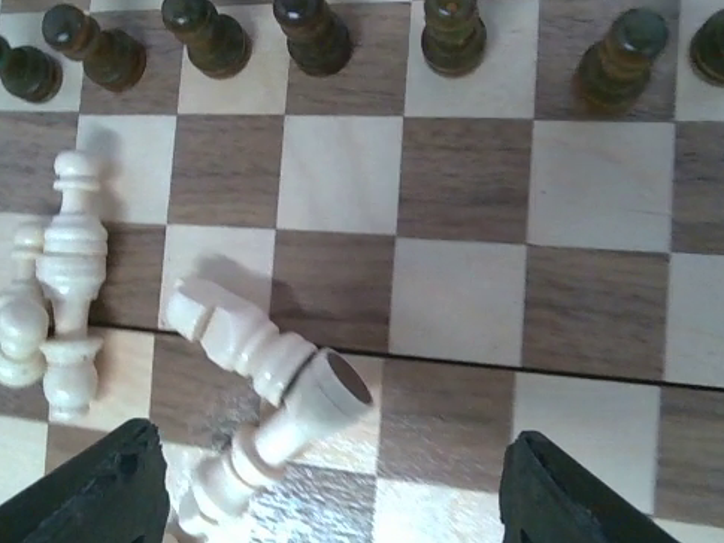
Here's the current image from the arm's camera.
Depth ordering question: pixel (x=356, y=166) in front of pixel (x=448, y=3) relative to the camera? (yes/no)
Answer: No
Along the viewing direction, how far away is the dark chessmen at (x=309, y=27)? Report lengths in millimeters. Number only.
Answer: 126
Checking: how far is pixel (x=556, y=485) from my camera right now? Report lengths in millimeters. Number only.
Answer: 74
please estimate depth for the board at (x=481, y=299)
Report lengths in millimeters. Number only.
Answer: 140
